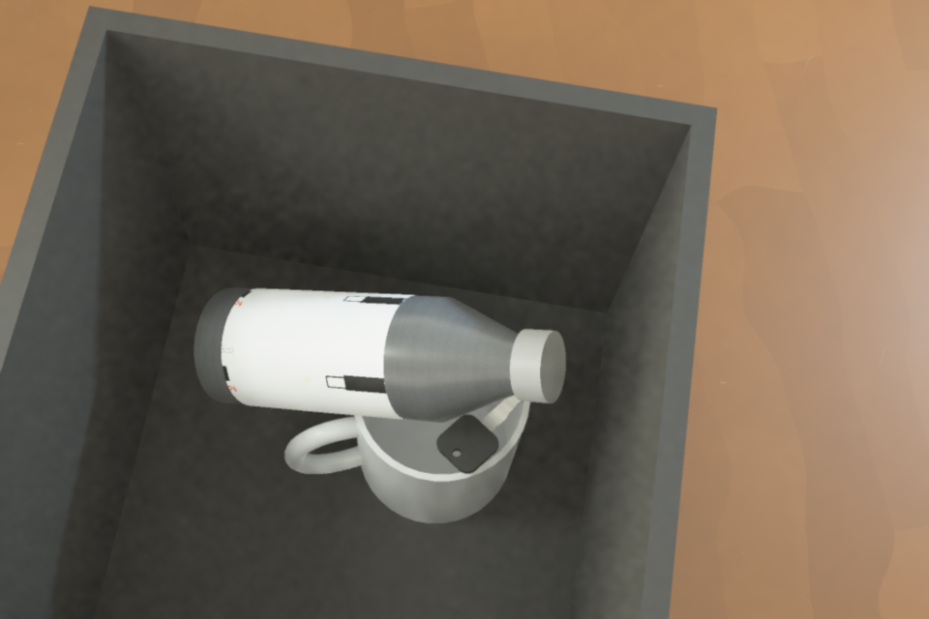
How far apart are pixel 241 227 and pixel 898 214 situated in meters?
0.387

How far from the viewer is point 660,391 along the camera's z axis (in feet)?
1.524

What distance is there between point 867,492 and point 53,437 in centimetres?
42.6

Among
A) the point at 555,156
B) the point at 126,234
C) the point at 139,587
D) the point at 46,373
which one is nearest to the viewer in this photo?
the point at 46,373

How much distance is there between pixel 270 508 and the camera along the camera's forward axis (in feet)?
2.137

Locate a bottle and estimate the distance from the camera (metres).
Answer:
[369, 354], 0.513 metres

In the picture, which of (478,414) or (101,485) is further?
(478,414)

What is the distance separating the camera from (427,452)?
662 millimetres

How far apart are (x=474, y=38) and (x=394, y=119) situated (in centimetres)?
25.2

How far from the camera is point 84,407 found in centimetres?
55.4

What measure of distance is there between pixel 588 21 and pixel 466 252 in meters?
0.208

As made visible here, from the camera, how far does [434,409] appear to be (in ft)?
1.681

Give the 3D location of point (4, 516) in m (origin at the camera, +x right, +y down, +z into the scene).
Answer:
(-0.178, 0.080, 0.475)

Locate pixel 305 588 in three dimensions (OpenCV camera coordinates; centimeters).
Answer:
(-8.2, 14.5, 63.7)

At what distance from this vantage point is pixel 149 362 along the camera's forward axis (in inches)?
25.71

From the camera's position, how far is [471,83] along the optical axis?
49.9 cm

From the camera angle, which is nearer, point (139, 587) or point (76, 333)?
point (76, 333)

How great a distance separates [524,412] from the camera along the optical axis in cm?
57.2
